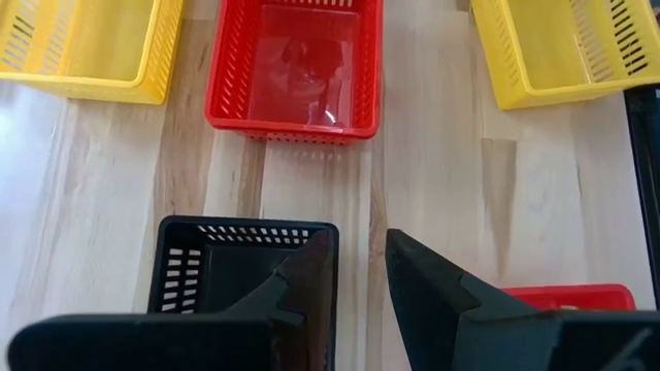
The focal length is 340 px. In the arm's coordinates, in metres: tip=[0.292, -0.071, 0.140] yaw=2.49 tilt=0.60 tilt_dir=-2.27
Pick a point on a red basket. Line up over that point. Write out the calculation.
Red basket: at (294, 92)
Going straight down, the gripper lands at: (341, 261)
Offset right in the image ≈ -0.039 m
Offset up in the image ≈ 0.144 m
Image right, in the arm's axes = (cos(yaw), sin(yaw)) = (cos(2.49), sin(2.49)) = (-0.795, 0.606)
Image up, in the arm's axes = (-sin(yaw), cos(yaw)) = (-0.606, -0.795)
Move = offset right × image right + offset up × image up = -0.039 × (-0.795, 0.606) + 0.144 × (-0.606, -0.795) = (-0.056, -0.138) m
New position = tip + move = (0.292, -0.071) + (-0.056, -0.138) = (0.236, -0.209) m
Length of the move = √((-0.056)² + (-0.138)²) = 0.149 m
Lined up before moving (within 0.02 m)? 0.149 ≥ 0.02, so no
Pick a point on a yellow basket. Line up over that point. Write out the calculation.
Yellow basket: at (88, 49)
Going straight down, the gripper lands at: (341, 261)
Offset right in the image ≈ -0.224 m
Offset up in the image ≈ 0.183 m
Image right, in the arm's axes = (cos(yaw), sin(yaw)) = (cos(2.49), sin(2.49)) = (-0.795, 0.606)
Image up, in the arm's axes = (-sin(yaw), cos(yaw)) = (-0.606, -0.795)
Move = offset right × image right + offset up × image up = -0.224 × (-0.795, 0.606) + 0.183 × (-0.606, -0.795) = (0.067, -0.281) m
New position = tip + move = (0.292, -0.071) + (0.067, -0.281) = (0.359, -0.352) m
Length of the move = √(0.067² + (-0.281)²) = 0.289 m
Lined up before moving (within 0.02 m)? 0.289 ≥ 0.02, so no
